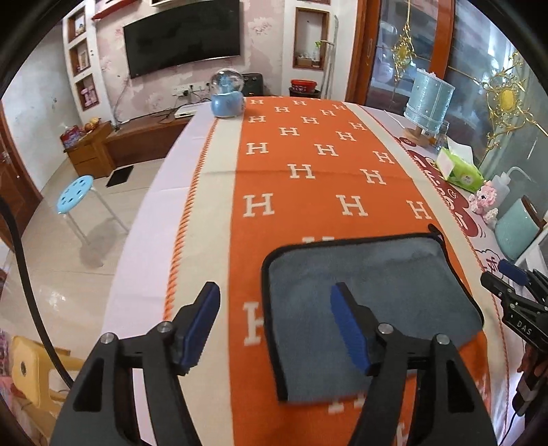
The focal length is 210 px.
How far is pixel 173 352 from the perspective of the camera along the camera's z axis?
6.2 centimetres

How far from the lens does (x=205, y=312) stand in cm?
8.9

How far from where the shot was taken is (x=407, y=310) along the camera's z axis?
0.655 feet

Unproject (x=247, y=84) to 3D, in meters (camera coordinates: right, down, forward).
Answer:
(-0.212, -1.214, 1.416)

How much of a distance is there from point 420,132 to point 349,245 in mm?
584

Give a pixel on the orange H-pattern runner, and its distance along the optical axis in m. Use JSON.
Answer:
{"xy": [308, 178], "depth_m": 0.361}

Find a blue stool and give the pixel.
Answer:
(75, 196)

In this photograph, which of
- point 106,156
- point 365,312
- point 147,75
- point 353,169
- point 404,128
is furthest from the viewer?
point 106,156

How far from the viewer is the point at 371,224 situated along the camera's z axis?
301 millimetres

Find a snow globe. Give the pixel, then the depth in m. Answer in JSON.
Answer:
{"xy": [228, 96], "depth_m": 0.493}

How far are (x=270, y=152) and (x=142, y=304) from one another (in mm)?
360

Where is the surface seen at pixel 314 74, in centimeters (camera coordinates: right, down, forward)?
(36.9, -140.9, 146.7)

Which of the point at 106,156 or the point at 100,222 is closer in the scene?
the point at 100,222

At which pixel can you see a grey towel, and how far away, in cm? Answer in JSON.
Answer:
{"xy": [370, 295], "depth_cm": 21.6}

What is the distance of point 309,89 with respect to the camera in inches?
53.51

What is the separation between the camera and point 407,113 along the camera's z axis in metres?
0.493

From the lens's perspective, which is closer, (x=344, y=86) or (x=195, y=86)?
(x=344, y=86)

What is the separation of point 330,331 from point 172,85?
2243 mm

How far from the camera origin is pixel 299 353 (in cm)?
17.6

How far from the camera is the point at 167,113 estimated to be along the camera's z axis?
160.7 cm

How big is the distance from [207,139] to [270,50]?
1662 millimetres
